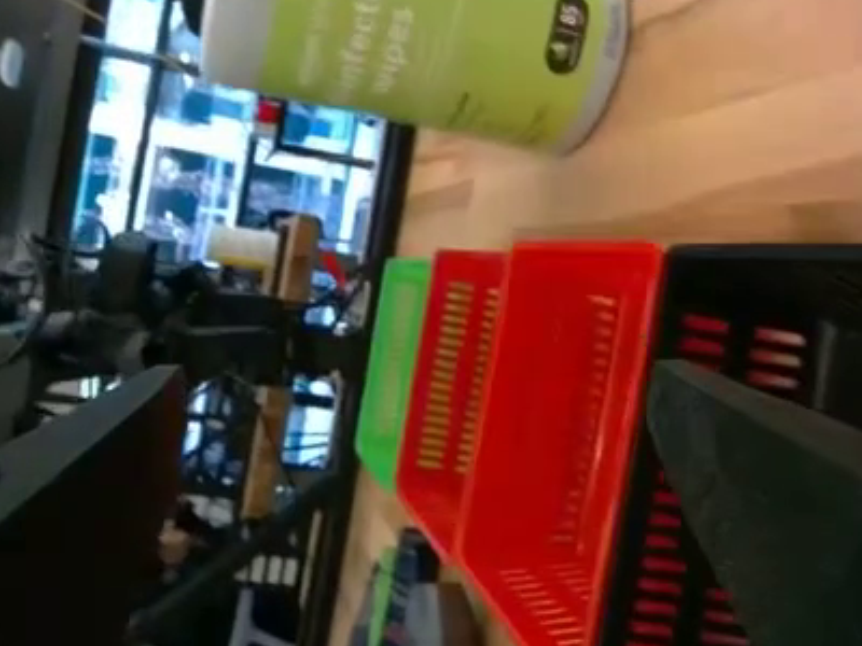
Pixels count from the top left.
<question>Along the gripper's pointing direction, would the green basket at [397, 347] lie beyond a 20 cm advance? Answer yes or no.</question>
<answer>Yes</answer>
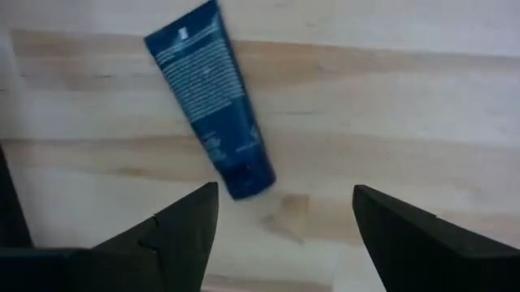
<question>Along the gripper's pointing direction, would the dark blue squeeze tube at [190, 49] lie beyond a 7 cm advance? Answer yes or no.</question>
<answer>No</answer>
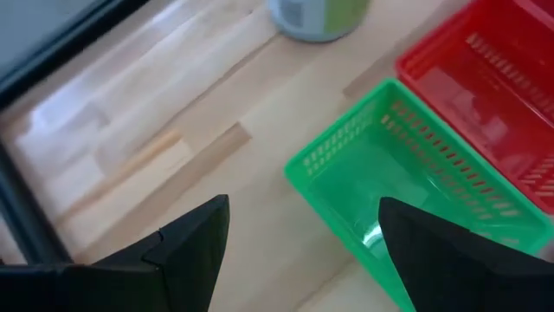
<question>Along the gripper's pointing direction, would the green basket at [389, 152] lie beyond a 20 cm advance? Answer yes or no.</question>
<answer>No</answer>
